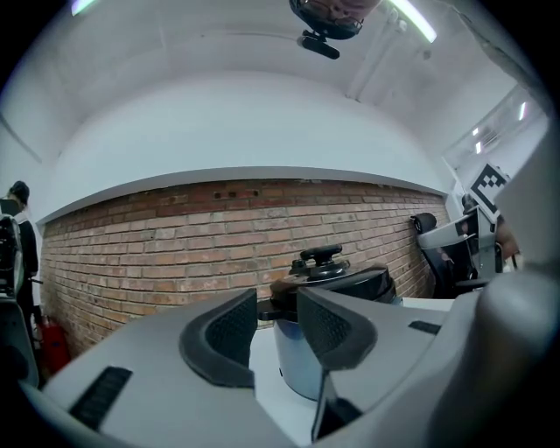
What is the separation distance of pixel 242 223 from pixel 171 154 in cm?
48.4

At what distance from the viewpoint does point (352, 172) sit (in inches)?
26.42

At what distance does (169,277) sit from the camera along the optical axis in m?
0.460

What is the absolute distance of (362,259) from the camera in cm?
64.4

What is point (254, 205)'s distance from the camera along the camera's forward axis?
63.8 centimetres

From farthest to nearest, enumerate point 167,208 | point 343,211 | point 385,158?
1. point 385,158
2. point 343,211
3. point 167,208

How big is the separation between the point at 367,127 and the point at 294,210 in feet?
3.815

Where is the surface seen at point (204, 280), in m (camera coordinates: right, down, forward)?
(-0.296, 0.237, 0.487)

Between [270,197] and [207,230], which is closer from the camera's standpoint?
[207,230]

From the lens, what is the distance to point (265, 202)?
0.653 meters

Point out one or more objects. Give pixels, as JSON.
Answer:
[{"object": "cooker", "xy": [299, 360]}]

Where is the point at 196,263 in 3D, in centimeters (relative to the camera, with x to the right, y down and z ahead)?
(-33.8, 17.3, 50.6)

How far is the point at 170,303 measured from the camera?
1.390ft

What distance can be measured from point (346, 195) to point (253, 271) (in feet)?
2.286

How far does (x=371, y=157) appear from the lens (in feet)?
2.473

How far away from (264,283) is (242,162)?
0.524 metres

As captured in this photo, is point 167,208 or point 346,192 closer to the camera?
point 167,208

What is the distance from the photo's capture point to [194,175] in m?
0.522
